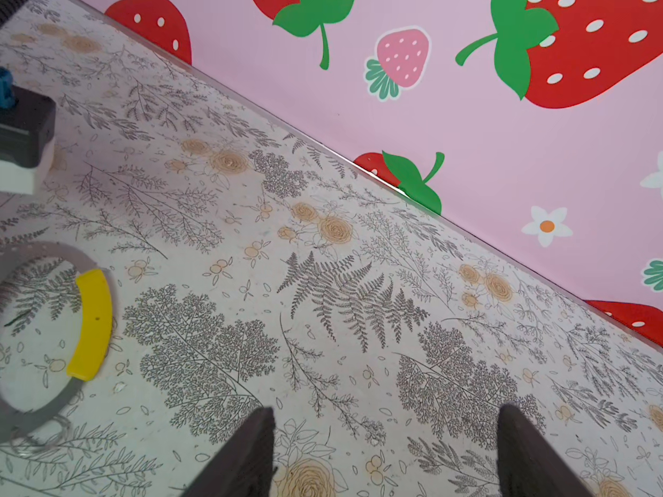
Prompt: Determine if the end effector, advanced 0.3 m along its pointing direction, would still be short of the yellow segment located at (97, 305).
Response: no

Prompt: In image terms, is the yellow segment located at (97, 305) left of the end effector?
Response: yes

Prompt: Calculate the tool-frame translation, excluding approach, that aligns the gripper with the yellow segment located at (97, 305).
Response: 0.214 m to the left, 0.086 m down

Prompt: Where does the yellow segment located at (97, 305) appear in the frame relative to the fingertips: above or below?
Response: above

